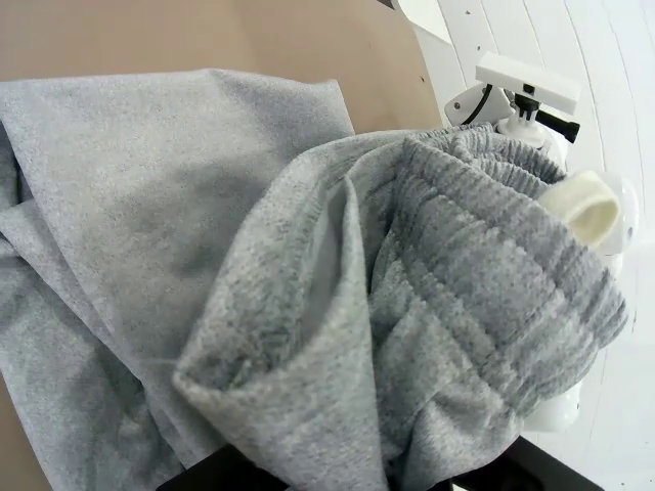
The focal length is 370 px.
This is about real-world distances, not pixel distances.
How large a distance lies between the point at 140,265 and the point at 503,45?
1.64 m

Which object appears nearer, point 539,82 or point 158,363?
point 158,363

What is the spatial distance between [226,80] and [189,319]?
15.7cm

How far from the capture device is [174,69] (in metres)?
0.19

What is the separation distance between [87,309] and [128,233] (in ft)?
0.14

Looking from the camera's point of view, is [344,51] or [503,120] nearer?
[503,120]

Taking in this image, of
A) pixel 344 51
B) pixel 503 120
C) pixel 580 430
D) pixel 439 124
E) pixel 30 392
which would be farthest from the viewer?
pixel 580 430

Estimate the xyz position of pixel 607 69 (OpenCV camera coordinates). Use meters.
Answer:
(1.197, -0.775, 1.112)

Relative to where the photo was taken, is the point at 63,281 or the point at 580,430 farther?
the point at 580,430

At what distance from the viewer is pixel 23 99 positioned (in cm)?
11.5

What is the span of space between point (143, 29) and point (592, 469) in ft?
12.26

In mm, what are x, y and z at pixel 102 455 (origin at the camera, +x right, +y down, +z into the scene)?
(-105, 96, 132)

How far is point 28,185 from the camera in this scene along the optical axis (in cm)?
12.0

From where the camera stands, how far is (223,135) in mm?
222

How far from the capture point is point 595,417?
1.97m

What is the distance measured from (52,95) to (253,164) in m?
0.14

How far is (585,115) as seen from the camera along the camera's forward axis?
1.25 metres

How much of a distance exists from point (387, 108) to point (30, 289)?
0.45 metres

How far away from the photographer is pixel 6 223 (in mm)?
111

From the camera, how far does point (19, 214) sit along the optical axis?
11.7cm

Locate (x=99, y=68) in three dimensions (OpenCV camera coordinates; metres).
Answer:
(-0.117, -0.094, 0.149)

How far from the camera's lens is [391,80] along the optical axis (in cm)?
49.1

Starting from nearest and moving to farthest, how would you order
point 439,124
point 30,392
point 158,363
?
point 30,392 < point 158,363 < point 439,124
